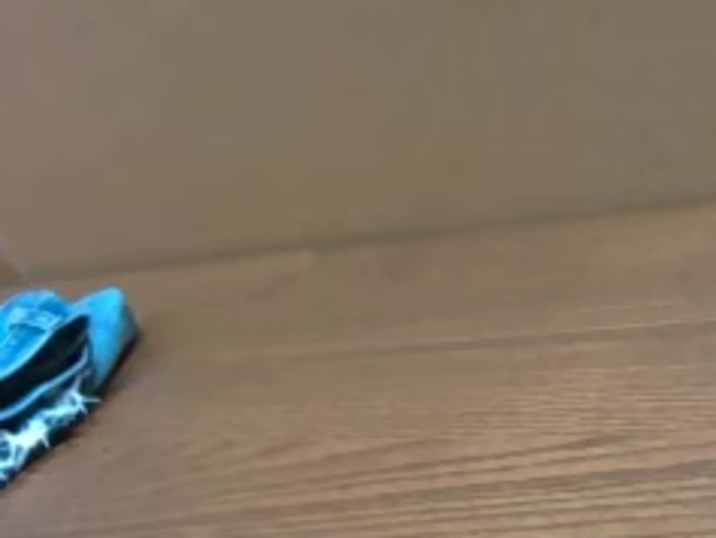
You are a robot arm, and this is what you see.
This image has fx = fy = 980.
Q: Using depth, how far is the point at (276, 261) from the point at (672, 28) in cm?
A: about 38.9 cm
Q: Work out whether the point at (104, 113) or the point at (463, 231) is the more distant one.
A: the point at (104, 113)
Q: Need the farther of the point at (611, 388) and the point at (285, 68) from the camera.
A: the point at (285, 68)
